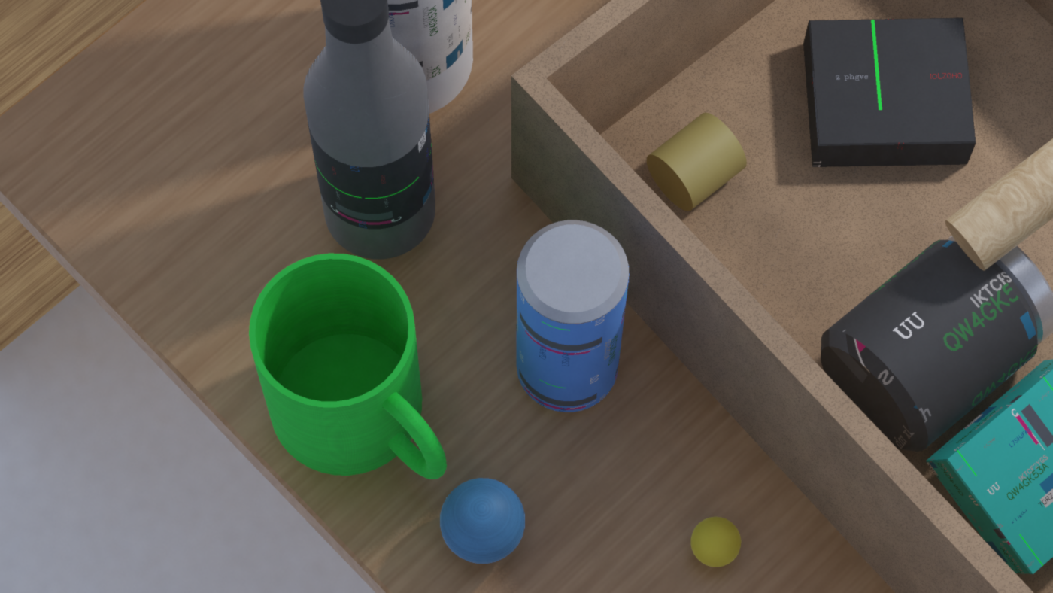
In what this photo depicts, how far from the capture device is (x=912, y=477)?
111.2cm

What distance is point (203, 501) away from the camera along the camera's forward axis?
81.38 inches

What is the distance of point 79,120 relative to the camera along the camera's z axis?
1311mm

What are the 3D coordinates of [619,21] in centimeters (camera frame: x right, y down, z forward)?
(4.6, -13.7, 120.0)

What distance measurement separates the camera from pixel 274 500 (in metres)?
2.07

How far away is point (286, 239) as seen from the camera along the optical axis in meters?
1.28

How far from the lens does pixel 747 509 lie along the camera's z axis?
1230 millimetres

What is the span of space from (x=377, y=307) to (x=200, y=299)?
0.12m

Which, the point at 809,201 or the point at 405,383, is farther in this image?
the point at 809,201

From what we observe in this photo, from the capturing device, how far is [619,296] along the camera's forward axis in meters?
1.13

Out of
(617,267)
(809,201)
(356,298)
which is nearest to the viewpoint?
(617,267)

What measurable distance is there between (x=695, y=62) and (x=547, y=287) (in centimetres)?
24.3

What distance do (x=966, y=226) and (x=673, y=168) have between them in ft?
0.54

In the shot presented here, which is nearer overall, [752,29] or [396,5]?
[396,5]

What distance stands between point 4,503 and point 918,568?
110.7 centimetres

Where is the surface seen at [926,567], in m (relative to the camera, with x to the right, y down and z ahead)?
(0.191, 0.130, 1.151)

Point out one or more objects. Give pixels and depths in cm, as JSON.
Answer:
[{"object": "box", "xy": [888, 92], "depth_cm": 128.6}, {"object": "jar", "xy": [938, 340], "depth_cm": 118.1}]

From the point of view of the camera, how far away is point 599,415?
124.9cm
